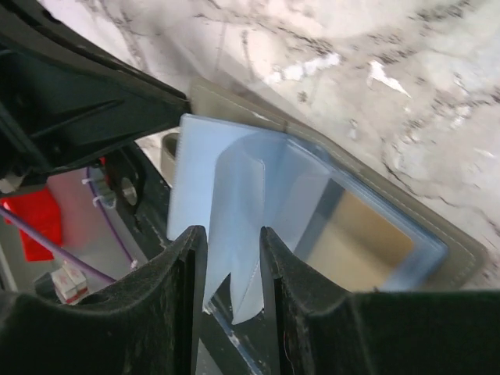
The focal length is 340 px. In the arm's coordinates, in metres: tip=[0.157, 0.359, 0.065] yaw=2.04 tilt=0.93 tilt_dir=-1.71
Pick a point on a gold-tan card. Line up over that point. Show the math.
Gold-tan card: at (359, 238)
Spot straight below the gripper: (289, 207)
Gap right in the image ≈ 0.035 m
Gap up in the image ≈ -0.008 m
Image right, in the arm's axes = (cos(yaw), sin(yaw)) = (cos(2.04), sin(2.04)) = (-0.452, 0.892)
Image up, in the arm's axes = (-sin(yaw), cos(yaw)) = (-0.892, -0.452)
Move = gap right * image right + gap up * image up = 0.035 * (-0.452, 0.892) + (-0.008) * (-0.892, -0.452) = (-0.009, 0.035) m
Goal = tip + move = (0.157, 0.359) + (-0.009, 0.035) = (0.148, 0.394) m
Length of the move = sqrt((-0.009)^2 + 0.035^2) = 0.036 m
Lined up before the move (within 0.02 m)? 0.036 >= 0.02, so no
